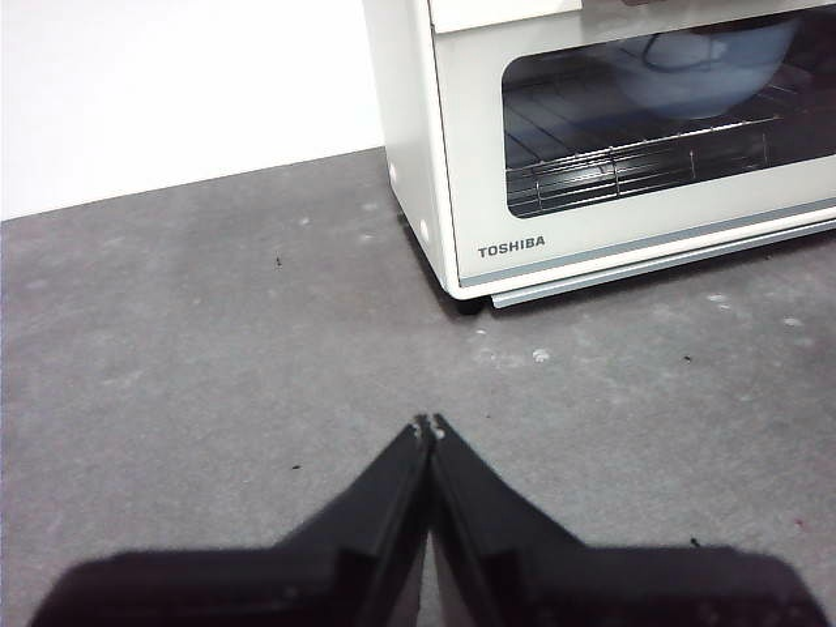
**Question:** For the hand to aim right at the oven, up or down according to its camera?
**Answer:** up

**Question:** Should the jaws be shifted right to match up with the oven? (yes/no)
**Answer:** yes

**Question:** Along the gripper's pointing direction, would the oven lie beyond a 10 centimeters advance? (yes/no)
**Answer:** yes

